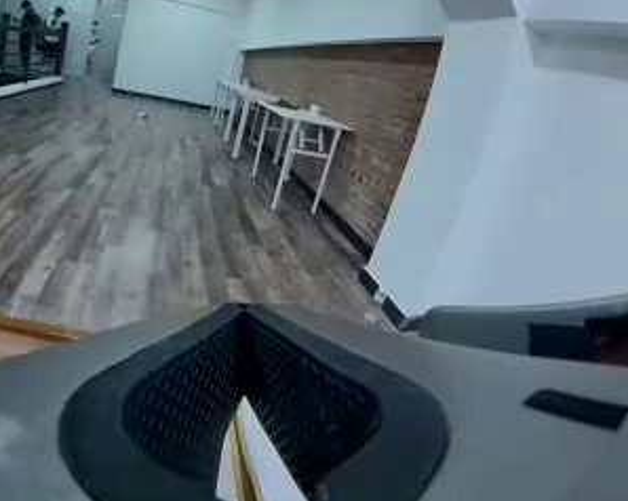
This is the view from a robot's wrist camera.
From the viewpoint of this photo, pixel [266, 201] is 2605mm away.
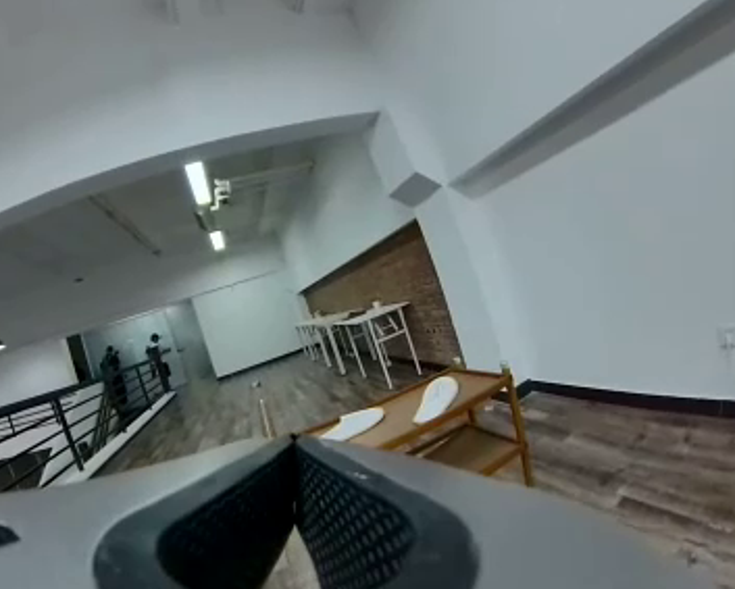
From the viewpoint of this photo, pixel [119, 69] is 1346mm away.
